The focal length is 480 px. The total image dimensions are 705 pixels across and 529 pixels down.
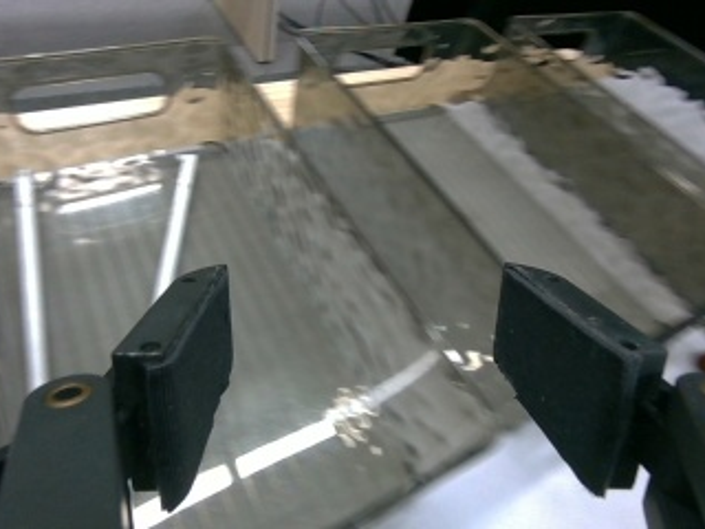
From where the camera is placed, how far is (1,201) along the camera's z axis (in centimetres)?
26.1

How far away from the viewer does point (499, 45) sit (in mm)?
359

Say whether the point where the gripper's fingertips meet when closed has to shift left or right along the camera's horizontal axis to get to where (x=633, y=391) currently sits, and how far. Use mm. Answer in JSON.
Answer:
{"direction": "right", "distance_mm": 36}

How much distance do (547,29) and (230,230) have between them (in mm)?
332

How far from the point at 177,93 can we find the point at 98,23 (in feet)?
5.416

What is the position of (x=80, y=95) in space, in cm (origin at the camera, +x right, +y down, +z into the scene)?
(-15.5, -9.6, 26.2)

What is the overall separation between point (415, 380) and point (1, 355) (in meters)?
0.185

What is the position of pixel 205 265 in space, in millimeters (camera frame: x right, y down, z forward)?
(-83, 1, 264)

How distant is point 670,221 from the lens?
0.286 m

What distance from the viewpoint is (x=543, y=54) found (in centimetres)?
37.3

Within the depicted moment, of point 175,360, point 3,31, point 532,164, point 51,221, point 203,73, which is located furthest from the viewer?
point 3,31

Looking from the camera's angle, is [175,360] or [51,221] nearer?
[175,360]

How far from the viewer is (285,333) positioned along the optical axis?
24.7cm

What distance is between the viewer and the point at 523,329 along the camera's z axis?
94 millimetres

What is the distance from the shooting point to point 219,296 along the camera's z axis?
0.090m

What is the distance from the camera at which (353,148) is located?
0.283 m

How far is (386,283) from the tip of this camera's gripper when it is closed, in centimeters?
8.1

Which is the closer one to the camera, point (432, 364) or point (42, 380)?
point (432, 364)

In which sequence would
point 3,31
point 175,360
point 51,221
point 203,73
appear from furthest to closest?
point 3,31
point 203,73
point 51,221
point 175,360

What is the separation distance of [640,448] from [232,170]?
28.6 cm

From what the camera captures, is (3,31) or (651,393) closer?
(651,393)

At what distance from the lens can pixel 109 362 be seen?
217mm

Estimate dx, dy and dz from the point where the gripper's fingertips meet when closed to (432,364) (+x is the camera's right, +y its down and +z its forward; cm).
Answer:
(2.6, 3.1, 6.8)

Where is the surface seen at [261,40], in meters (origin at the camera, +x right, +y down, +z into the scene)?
(-0.313, -0.763, 1.603)

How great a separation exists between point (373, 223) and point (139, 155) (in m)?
0.162

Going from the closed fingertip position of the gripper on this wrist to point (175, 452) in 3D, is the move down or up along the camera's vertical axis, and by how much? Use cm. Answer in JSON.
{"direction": "down", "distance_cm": 2.1}

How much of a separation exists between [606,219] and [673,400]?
0.934ft
